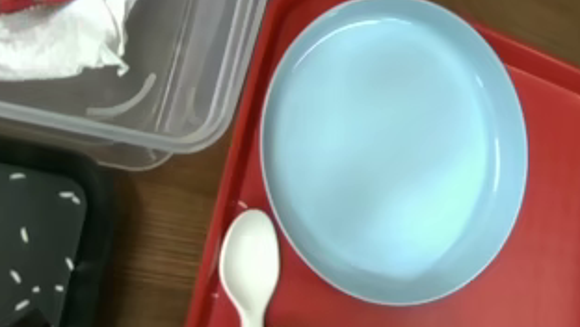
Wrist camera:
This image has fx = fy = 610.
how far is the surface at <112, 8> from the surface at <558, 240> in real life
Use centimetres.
33.3 centimeters
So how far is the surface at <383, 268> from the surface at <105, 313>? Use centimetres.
15.7 centimeters
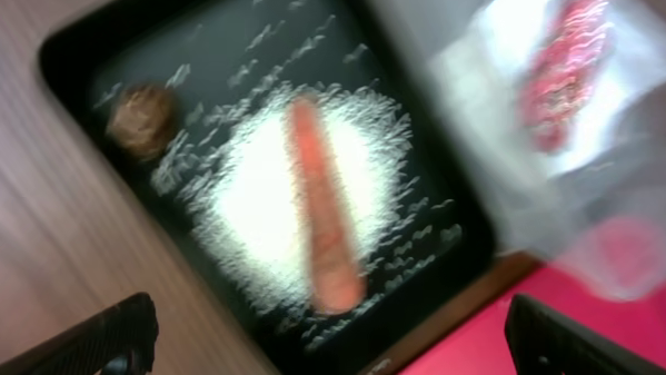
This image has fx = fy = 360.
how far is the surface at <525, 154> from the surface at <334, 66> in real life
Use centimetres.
15.7 centimeters
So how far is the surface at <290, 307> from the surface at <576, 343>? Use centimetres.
22.2 centimeters
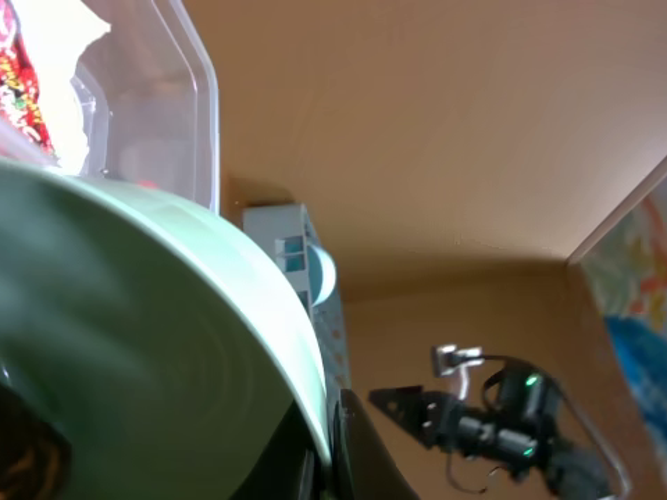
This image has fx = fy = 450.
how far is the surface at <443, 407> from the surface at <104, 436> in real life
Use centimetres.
44.9 centimeters
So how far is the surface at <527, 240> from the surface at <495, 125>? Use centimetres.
44.0 centimeters
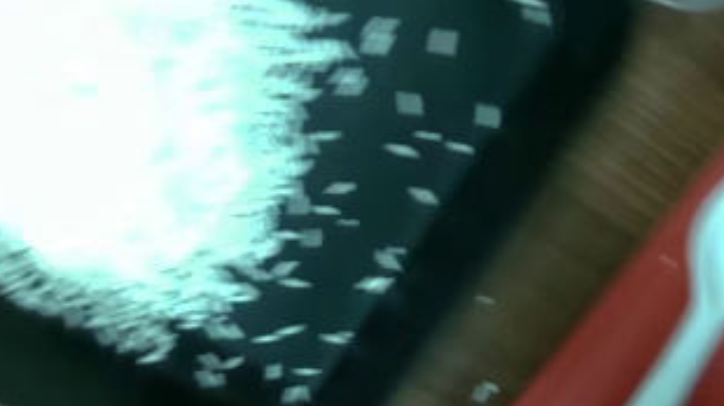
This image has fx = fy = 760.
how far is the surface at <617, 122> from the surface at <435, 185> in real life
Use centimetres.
5.8 centimeters
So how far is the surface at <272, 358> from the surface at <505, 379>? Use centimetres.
7.9 centimeters
